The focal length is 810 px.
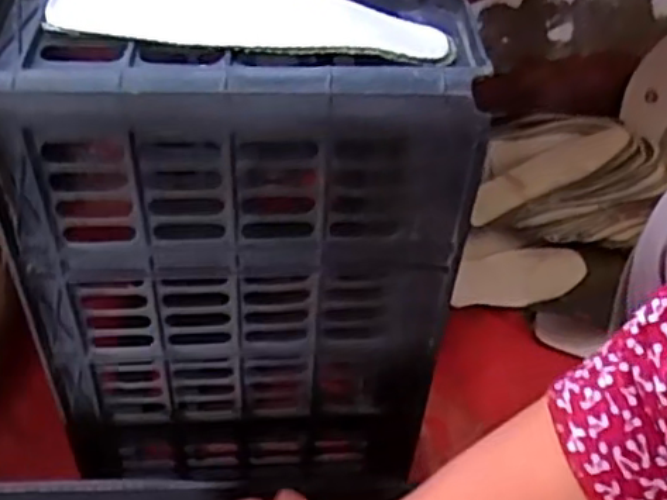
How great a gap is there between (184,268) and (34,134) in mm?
129

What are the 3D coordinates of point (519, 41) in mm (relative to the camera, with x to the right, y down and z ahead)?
(223, -251, 949)

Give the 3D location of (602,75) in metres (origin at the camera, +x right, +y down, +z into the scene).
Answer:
(0.342, -0.224, 1.013)

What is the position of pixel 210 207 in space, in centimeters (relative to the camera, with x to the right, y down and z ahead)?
(-7.2, -2.6, 47.3)

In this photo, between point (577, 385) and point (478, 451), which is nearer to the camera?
point (577, 385)

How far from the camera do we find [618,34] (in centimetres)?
96.4

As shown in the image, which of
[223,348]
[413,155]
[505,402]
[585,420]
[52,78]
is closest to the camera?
[585,420]

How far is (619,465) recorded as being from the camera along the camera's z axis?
35.7cm

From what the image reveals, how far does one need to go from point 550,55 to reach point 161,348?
636 mm

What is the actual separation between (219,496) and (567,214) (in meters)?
0.544

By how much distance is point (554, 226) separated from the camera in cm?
94.1

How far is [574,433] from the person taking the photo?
36.9 cm

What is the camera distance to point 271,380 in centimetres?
61.6

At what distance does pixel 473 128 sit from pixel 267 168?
0.115 metres

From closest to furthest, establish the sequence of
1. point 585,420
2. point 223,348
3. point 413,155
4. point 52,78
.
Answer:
point 585,420 < point 52,78 < point 413,155 < point 223,348

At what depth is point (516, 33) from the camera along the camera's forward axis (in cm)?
93.9

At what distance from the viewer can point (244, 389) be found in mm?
624

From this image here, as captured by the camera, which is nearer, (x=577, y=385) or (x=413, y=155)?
(x=577, y=385)

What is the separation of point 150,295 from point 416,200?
0.609ft

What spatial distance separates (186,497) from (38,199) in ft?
0.794

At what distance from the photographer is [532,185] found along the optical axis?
94.3cm

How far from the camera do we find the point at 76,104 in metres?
0.407

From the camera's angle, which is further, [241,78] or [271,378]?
[271,378]
